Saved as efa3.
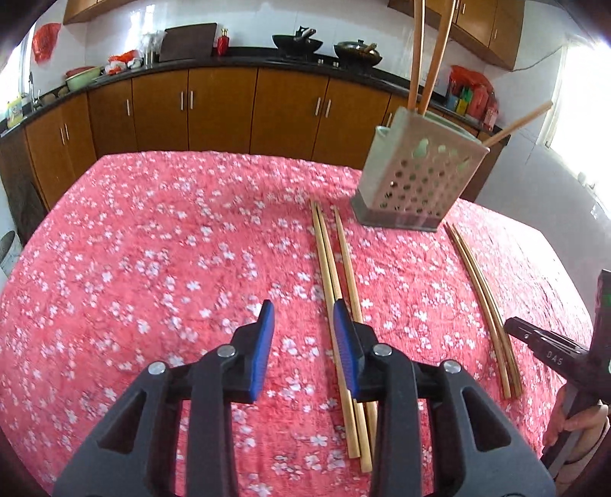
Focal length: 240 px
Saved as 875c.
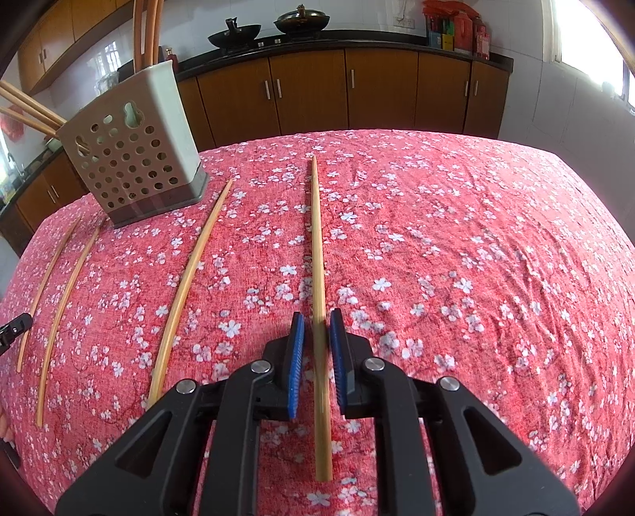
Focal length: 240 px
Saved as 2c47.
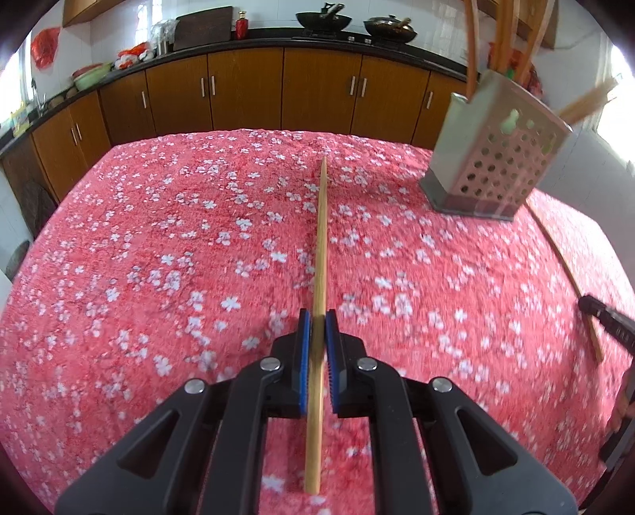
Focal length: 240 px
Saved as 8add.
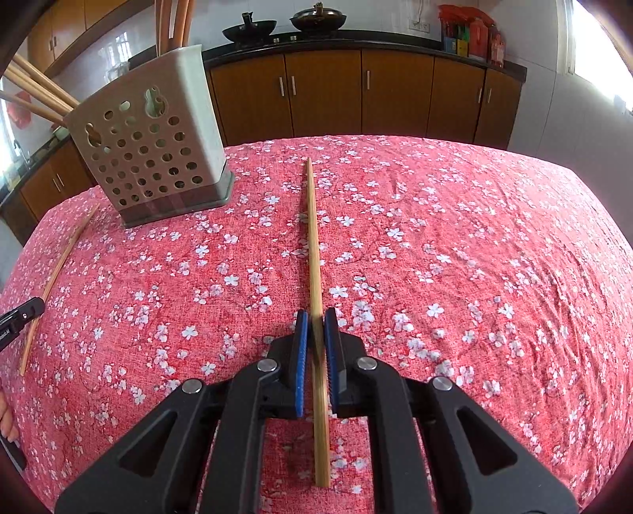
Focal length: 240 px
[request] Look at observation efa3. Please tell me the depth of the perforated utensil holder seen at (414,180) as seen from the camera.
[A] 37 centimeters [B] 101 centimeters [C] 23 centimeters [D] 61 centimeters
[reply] [C] 23 centimeters
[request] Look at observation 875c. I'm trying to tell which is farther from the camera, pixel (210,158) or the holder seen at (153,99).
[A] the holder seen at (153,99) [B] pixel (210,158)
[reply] [B] pixel (210,158)
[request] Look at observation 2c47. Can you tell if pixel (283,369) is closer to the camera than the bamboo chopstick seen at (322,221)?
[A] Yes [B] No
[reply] [A] Yes
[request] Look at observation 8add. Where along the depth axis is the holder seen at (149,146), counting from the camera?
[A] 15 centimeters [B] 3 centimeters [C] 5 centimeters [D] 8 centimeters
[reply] [A] 15 centimeters
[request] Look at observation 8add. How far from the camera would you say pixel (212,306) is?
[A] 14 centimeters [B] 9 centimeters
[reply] [A] 14 centimeters
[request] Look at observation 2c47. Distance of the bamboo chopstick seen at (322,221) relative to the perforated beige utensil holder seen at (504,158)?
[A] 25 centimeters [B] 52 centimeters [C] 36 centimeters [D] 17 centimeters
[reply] [D] 17 centimeters
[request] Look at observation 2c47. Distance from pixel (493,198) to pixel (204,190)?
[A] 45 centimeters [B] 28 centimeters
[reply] [B] 28 centimeters
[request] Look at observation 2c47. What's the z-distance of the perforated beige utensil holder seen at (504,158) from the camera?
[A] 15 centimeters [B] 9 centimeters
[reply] [A] 15 centimeters
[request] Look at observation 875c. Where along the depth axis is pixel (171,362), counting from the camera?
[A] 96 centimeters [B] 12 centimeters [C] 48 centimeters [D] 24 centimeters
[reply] [B] 12 centimeters
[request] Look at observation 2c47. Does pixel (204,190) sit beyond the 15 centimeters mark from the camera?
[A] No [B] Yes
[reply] [B] Yes
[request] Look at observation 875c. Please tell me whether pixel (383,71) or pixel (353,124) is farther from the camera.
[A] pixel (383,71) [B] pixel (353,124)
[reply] [B] pixel (353,124)
